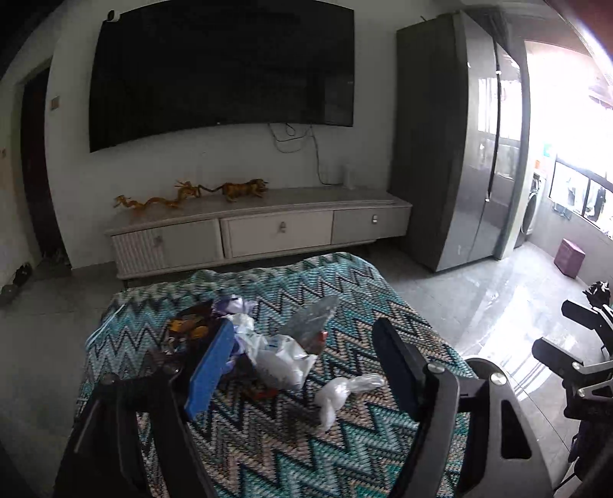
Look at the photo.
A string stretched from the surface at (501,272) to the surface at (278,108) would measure 2.00 m.
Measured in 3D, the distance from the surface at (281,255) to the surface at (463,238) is 1.18 m.
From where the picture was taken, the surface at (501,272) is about 1.40 m away.
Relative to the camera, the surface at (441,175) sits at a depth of 1.15 m.
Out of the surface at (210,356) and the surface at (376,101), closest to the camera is the surface at (210,356).
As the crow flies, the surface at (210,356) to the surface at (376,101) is 1.72 m.
